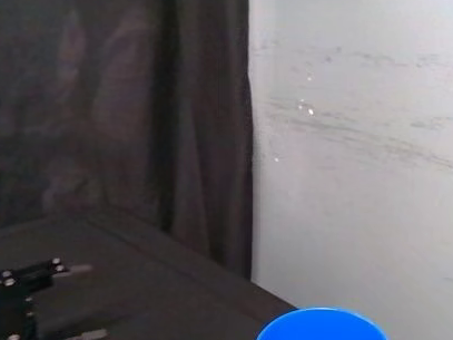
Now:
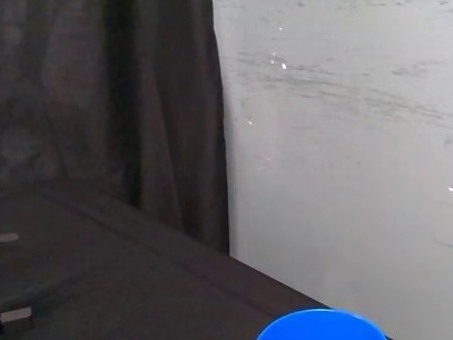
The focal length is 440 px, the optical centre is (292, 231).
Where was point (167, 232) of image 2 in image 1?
[202, 261]
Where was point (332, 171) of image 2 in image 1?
[351, 208]
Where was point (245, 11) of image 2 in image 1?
[277, 61]
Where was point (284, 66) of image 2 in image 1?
[311, 111]
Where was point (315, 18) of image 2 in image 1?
[341, 72]
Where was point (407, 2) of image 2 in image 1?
[426, 65]
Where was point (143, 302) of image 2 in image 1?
[184, 326]
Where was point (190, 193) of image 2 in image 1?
[218, 222]
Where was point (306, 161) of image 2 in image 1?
[328, 197]
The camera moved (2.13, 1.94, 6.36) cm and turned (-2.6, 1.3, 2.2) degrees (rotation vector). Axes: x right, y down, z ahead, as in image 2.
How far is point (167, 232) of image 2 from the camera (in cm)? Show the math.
In image 1: (202, 261)
Lens distortion: small
Without the rotation = (202, 261) rotated by (2.6, -1.3, -2.2) degrees = (193, 245)
Shift in x = 193 − 167 = 26 px
Pixels from centre = 193 − 292 = -99 px
Depth = (focal length × move right − pixels from centre × move ahead) ÷ shift = (440 × 2.13 − (-99) × 6.36) ÷ 26 = (937.2 − (-629.64)) ÷ 26 = 1566.84 ÷ 26 = 60.3 cm
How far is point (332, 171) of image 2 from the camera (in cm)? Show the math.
In image 1: (351, 208)
Lens distortion: small
Without the rotation = (351, 208) rotated by (2.6, -1.3, -2.2) degrees = (340, 186)
Shift in y = 186 − 171 = 15 px
Pixels from centre = 186 − 231 = -45 px
Depth = (focal length × move down − pixels from centre × move ahead) ÷ shift = (440 × 1.94 − (-45) × 6.36) ÷ 15 = (853.6 − (-286.2)) ÷ 15 = 1139.8 ÷ 15 = 76.0 cm
